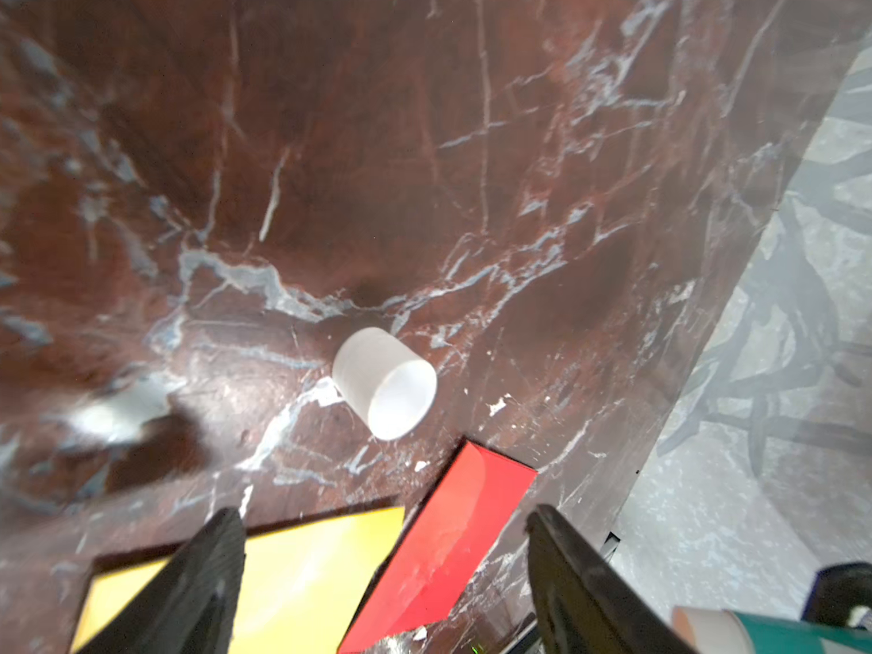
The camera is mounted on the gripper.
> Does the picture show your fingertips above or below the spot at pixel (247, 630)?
above
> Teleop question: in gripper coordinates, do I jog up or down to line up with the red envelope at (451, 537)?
down
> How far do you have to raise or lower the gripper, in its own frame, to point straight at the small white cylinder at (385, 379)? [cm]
up 2.6 cm
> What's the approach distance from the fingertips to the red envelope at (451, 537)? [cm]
6.7 cm
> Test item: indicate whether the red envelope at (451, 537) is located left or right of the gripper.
right
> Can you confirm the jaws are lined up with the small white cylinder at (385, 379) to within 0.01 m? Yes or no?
no
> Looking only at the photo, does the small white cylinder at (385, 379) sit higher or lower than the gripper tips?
higher
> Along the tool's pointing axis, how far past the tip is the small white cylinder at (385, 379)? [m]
0.021 m
